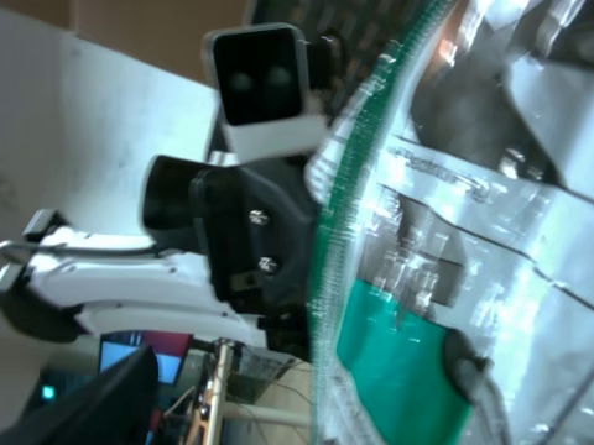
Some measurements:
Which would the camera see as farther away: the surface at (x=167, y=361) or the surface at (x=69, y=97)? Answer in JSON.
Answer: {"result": "surface at (x=69, y=97)"}
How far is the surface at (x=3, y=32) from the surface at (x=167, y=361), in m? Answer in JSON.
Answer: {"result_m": 1.90}
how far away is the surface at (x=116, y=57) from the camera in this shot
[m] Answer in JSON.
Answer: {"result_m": 2.22}
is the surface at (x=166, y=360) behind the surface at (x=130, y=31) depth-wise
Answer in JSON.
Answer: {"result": true}
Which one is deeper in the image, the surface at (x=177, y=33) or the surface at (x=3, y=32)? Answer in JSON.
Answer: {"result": "surface at (x=3, y=32)"}
